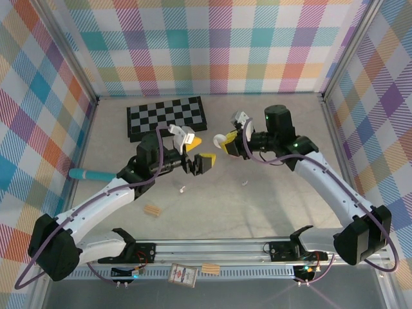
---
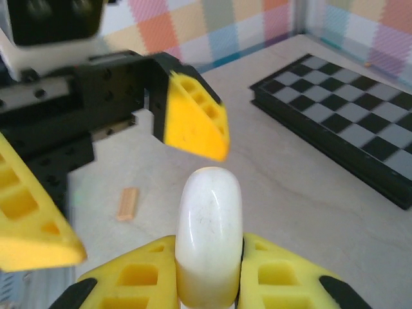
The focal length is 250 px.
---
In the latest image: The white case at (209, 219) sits three inches from the camera.
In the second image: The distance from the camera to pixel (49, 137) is six inches.
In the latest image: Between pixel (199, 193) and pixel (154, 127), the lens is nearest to pixel (199, 193).
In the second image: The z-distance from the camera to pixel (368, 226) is fourteen inches.
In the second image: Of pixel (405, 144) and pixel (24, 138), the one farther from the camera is pixel (405, 144).
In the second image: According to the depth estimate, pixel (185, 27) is twenty-seven inches from the camera.
